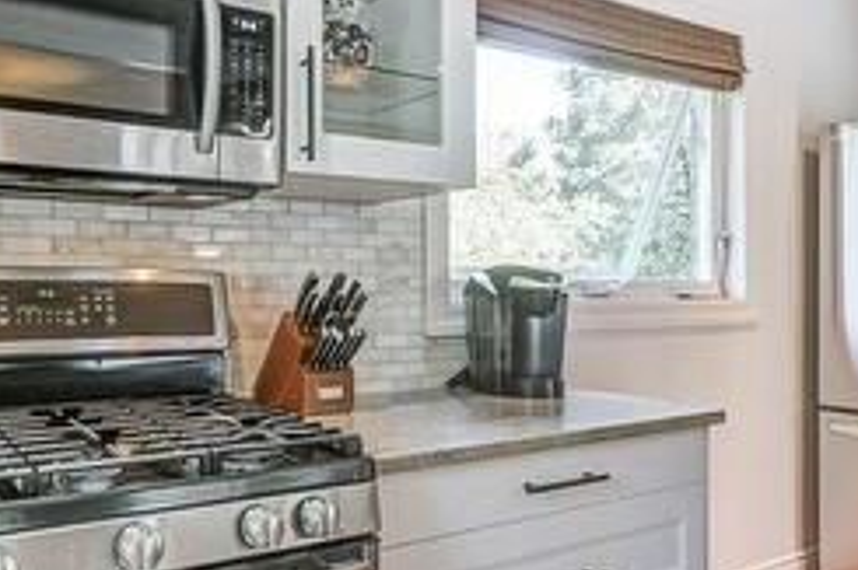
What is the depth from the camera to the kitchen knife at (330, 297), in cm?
181.6
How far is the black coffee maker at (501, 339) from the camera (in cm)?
206.4
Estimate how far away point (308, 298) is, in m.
1.822
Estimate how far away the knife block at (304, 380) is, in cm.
178.7
